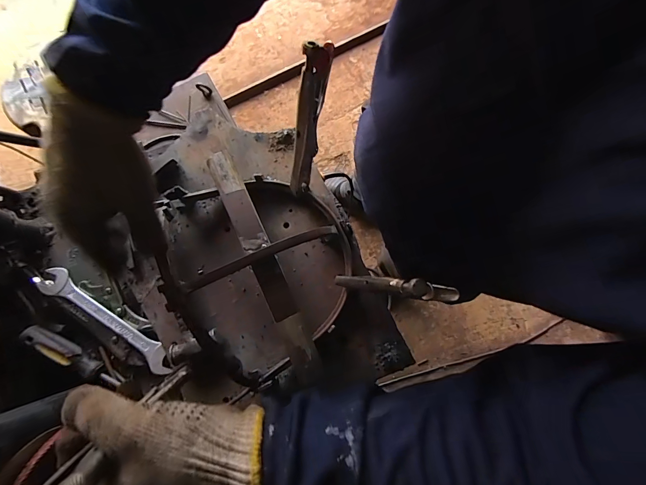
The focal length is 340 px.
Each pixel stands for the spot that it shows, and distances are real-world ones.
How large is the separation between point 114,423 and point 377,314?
0.957 feet

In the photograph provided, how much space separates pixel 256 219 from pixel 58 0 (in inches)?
82.25

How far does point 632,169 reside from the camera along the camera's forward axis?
0.151m

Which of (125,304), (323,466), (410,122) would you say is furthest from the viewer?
(125,304)

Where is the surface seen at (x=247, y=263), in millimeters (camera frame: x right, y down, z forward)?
(-74, 20, 329)

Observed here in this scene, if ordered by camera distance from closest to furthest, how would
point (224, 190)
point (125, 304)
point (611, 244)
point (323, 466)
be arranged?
1. point (611, 244)
2. point (323, 466)
3. point (224, 190)
4. point (125, 304)

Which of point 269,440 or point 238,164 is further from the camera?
point 238,164

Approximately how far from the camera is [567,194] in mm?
190

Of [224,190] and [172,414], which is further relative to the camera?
[224,190]

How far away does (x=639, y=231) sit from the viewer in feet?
0.516

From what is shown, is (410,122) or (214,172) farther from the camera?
(214,172)

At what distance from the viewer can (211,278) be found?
32.4 centimetres

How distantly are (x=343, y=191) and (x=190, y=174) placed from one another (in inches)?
29.44

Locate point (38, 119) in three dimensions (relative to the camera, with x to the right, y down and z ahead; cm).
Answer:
(-78.3, -34.0, 92.9)

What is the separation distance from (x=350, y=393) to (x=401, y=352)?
0.510ft

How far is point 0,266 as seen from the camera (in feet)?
1.599

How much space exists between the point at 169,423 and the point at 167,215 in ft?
0.720

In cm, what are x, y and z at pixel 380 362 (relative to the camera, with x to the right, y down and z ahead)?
(7.0, 14.4, 40.7)

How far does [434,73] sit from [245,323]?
1.115 ft

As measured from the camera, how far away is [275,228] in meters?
0.441

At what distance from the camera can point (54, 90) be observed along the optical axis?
0.232 metres

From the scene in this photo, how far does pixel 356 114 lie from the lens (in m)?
1.355

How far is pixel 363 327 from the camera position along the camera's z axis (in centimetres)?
42.2
